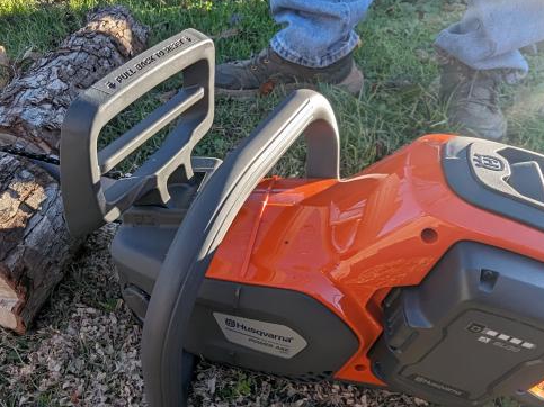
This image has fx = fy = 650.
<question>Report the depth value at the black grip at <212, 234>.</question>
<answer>It's about 41.2 cm away.</answer>
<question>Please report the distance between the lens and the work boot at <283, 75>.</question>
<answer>The camera is 93.0 cm from the work boot at <283, 75>.</answer>
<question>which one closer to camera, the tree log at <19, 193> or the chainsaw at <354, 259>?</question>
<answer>Closer: the chainsaw</answer>
